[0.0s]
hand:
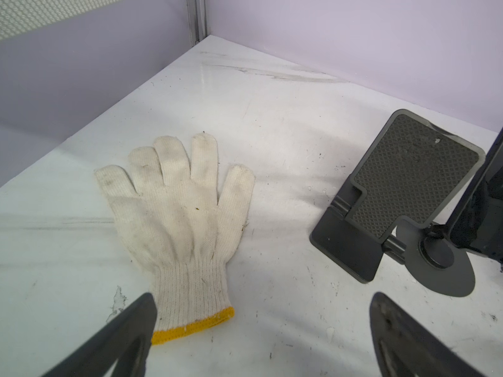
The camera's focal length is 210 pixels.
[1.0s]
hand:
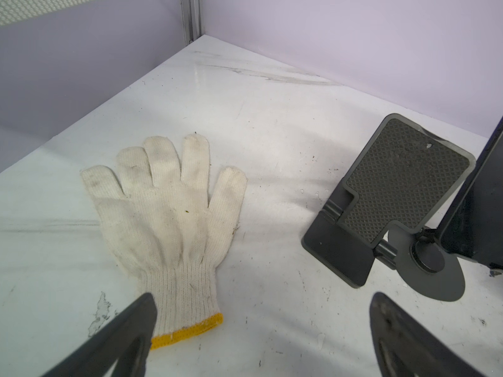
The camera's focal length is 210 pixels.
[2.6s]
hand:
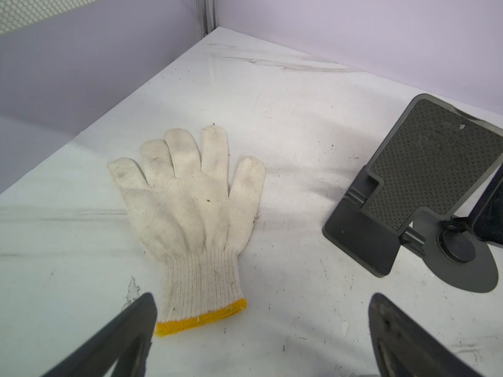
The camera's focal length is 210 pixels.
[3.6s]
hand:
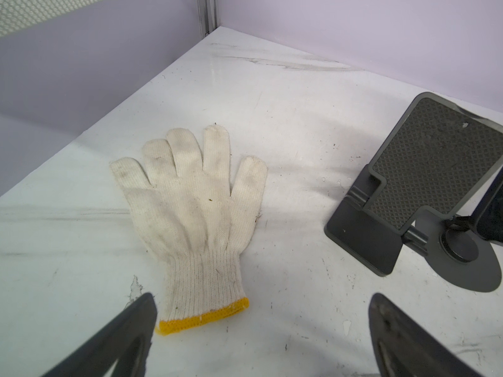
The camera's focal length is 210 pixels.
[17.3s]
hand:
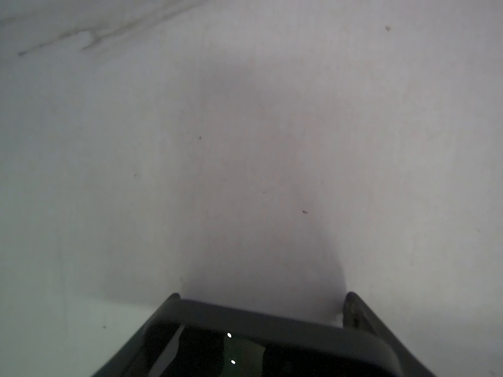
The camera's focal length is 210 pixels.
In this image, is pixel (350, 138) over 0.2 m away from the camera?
no
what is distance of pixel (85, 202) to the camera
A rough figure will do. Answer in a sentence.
Along the camera's viewing axis, pixel (85, 202) is 0.10 m out.
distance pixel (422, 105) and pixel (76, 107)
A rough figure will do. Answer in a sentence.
The real-world distance between pixel (422, 105) and pixel (76, 107) is approximately 0.15 m.
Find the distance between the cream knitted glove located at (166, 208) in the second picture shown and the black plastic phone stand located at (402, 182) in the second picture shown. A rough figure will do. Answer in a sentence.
From the cream knitted glove located at (166, 208) in the second picture shown to the black plastic phone stand located at (402, 182) in the second picture shown it is 0.21 m.
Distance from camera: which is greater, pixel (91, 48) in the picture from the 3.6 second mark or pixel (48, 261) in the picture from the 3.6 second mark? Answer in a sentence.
Checking pixel (91, 48) in the picture from the 3.6 second mark against pixel (48, 261) in the picture from the 3.6 second mark, the farther from the camera turns out to be pixel (91, 48) in the picture from the 3.6 second mark.
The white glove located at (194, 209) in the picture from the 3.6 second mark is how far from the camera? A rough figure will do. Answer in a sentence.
Relative to the camera, the white glove located at (194, 209) in the picture from the 3.6 second mark sits at a depth of 0.22 m.
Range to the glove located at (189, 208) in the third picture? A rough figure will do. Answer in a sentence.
Relative to the camera, the glove located at (189, 208) in the third picture sits at a depth of 0.22 m.
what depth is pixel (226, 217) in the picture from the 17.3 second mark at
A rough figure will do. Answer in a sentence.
The picture puts pixel (226, 217) in the picture from the 17.3 second mark at a depth of 0.10 m.
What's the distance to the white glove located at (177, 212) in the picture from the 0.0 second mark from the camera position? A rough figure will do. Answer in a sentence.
The depth of the white glove located at (177, 212) in the picture from the 0.0 second mark is 0.22 m.
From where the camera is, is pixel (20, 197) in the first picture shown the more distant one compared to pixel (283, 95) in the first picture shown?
no
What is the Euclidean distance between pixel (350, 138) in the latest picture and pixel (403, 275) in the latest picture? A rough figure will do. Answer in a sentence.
Taking depth into account, pixel (350, 138) in the latest picture and pixel (403, 275) in the latest picture are 0.06 m apart.
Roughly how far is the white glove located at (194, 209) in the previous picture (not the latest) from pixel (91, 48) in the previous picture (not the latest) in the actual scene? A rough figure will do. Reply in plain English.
Straight-line distance, the white glove located at (194, 209) in the previous picture (not the latest) to pixel (91, 48) in the previous picture (not the latest): 0.27 m.
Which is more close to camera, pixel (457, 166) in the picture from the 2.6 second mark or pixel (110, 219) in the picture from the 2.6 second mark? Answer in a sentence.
Checking pixel (457, 166) in the picture from the 2.6 second mark against pixel (110, 219) in the picture from the 2.6 second mark, the one with less depth is pixel (457, 166) in the picture from the 2.6 second mark.
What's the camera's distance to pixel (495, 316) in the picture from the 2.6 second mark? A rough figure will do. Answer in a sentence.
The picture puts pixel (495, 316) in the picture from the 2.6 second mark at a depth of 0.18 m.
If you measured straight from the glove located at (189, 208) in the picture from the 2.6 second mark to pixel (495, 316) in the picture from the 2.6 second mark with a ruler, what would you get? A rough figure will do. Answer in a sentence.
The glove located at (189, 208) in the picture from the 2.6 second mark and pixel (495, 316) in the picture from the 2.6 second mark sit about 0.30 m from each other.
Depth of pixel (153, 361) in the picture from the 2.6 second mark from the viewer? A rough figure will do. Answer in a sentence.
The distance from the camera to pixel (153, 361) in the picture from the 2.6 second mark comes out to 0.16 m.
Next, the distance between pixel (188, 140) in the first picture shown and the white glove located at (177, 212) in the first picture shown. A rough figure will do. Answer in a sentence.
The white glove located at (177, 212) in the first picture shown lies at a distance from pixel (188, 140) in the first picture shown of about 0.11 m.
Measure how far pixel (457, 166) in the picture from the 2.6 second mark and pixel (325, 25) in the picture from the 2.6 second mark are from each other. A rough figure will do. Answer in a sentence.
Going straight from pixel (457, 166) in the picture from the 2.6 second mark to pixel (325, 25) in the picture from the 2.6 second mark covers 0.38 m.
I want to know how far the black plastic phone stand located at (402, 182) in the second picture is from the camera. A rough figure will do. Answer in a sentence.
From the lens, the black plastic phone stand located at (402, 182) in the second picture is about 0.16 m away.
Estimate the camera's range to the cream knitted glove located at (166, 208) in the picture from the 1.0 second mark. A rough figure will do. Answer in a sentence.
The camera sees the cream knitted glove located at (166, 208) in the picture from the 1.0 second mark at a depth of 0.22 m.
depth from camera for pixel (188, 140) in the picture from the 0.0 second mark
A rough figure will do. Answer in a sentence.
In camera coordinates, pixel (188, 140) in the picture from the 0.0 second mark has a depth of 0.29 m.
